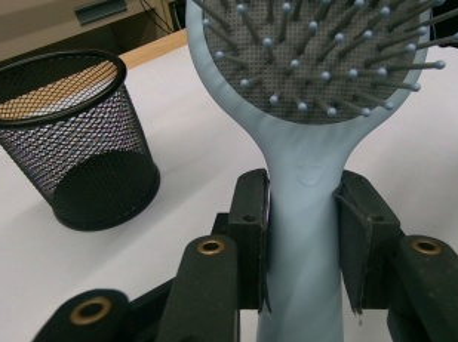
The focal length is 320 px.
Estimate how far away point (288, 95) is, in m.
0.083
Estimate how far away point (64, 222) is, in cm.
23.6
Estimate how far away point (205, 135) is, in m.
0.307
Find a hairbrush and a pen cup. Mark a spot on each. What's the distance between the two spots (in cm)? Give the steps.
Hairbrush: at (309, 64), depth ≈ 8.1 cm
Pen cup: at (39, 98), depth ≈ 21.2 cm
Difference in the image plane ≈ 16.3 cm
Depth difference = 21.2 − 8.1 = 13.1 cm
Total distance = √(difference in the image plane² + depth difference²) = √(16.3² + 13.1²) = 20.9 cm
